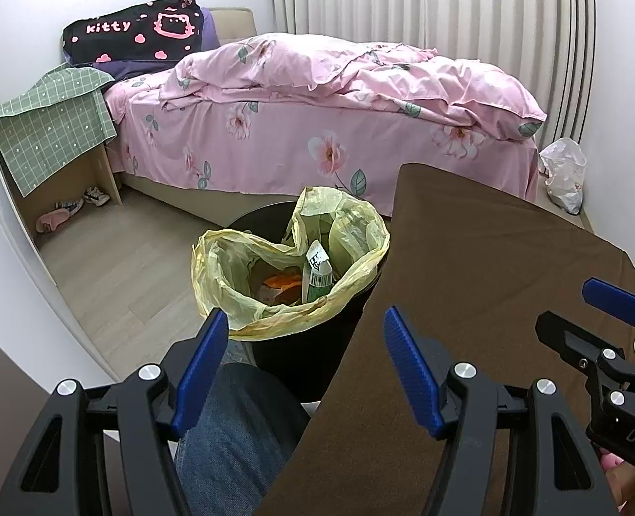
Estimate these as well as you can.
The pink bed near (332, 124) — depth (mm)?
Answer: 662 mm
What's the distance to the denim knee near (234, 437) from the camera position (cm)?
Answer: 26.7 cm
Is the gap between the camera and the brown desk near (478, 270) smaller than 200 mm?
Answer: no
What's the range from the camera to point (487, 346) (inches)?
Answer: 9.3 in
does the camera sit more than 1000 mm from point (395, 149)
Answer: no
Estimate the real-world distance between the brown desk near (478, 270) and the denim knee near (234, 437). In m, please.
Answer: 0.323 m
